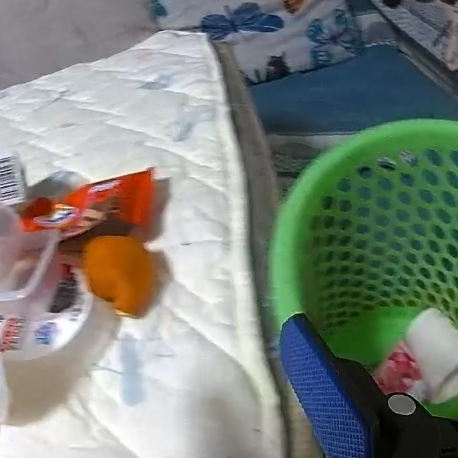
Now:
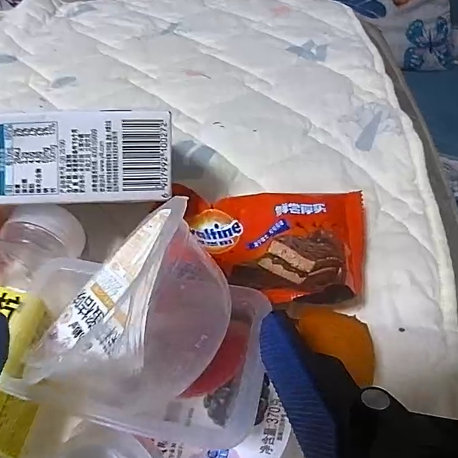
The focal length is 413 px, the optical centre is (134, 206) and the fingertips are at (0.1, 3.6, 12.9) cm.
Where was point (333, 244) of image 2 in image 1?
[119, 200]
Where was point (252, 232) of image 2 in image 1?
[79, 209]
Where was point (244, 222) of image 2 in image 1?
[76, 206]
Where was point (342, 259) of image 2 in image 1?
[125, 207]
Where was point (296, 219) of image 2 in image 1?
[100, 193]
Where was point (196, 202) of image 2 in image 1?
[48, 203]
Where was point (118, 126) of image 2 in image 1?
out of view
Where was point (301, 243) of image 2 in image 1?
[100, 205]
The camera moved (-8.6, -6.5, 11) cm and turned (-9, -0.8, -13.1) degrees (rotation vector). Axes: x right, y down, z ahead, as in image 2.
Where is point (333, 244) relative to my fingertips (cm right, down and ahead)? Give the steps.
Match in image 1: (119, 200)
Lens distortion: too large to triangulate
Depth by eye ≈ 16.0 cm
Right of the camera ≈ 8.4 cm
Down from the camera ≈ 1.6 cm
From the fingertips = (right, down, depth) − fingertips = (8.4, 1.6, 16.0) − (0.1, 3.6, 12.9) = (8.3, -2.0, 3.1) cm
Between the fingers? no
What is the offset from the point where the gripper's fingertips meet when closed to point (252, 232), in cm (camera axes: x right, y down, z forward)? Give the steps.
Match in image 1: (79, 209)
Lens distortion: small
With the camera's turn undone = (79, 209) rotated by (9, 0.8, 13.1) degrees = (92, 132)
Disparity in x = 92 − 252 = -160 px
Pixels from centre = 92 − 134 = -42 px
Depth = (focal length × move right − pixels from centre × move ahead) ÷ disparity = (413 × (-8.6) − (-42) × 11) ÷ (-160) = (-3551.8 − (-462)) ÷ (-160) = -3089.8 ÷ (-160) = 19.3 cm
Right of the camera ≈ 5.7 cm
Down from the camera ≈ 1.2 cm
From the fingertips = (right, down, depth) − fingertips = (5.7, 1.2, 19.3) − (0.1, 3.6, 12.9) = (5.6, -2.4, 6.4) cm
Between the fingers? no
